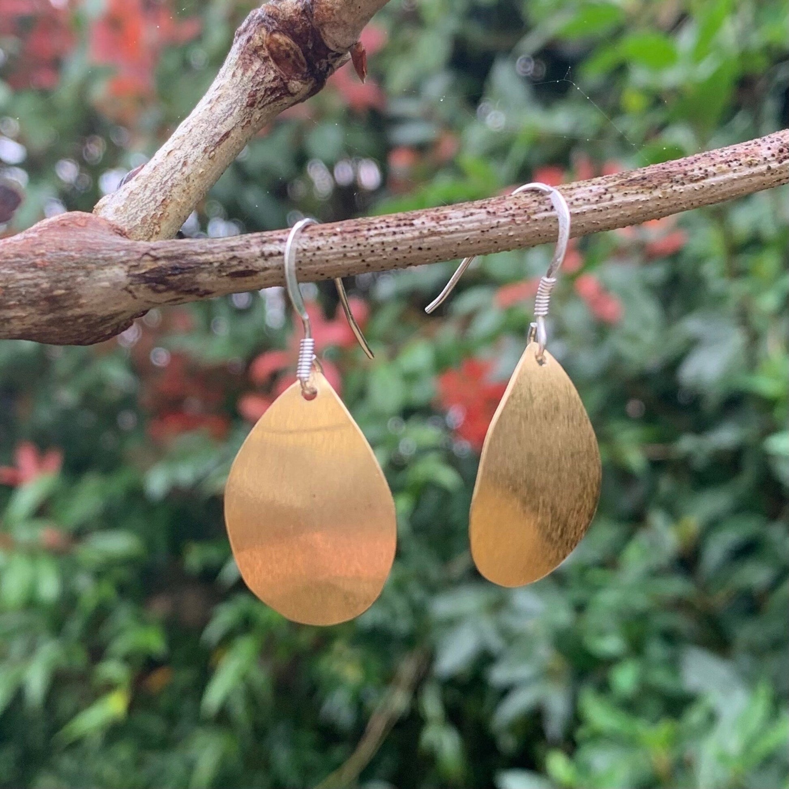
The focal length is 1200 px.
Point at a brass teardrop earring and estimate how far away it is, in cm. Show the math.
Pixel: (310, 494)
Edges: (297, 222), (316, 623)
Apparent span = sqrt((316 - 297)^2 + (623 - 222)^2) = 401 px
Real span ≈ 4.8 cm
Depth = focal length * real span / apparent span = 1200 * 4.8 / 401 = 14.4 cm
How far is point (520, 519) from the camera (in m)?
0.15
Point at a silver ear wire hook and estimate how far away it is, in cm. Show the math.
Pixel: (544, 281)
Edges: (528, 341), (565, 200)
Apparent span = sqrt((565 - 528)^2 + (341 - 200)^2) = 146 px
Real span ≈ 1.8 cm
Depth = focal length * real span / apparent span = 1200 * 1.8 / 146 = 14.8 cm
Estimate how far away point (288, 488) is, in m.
0.14
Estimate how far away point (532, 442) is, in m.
0.15
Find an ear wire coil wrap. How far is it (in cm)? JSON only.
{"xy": [305, 360], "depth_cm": 14.6}
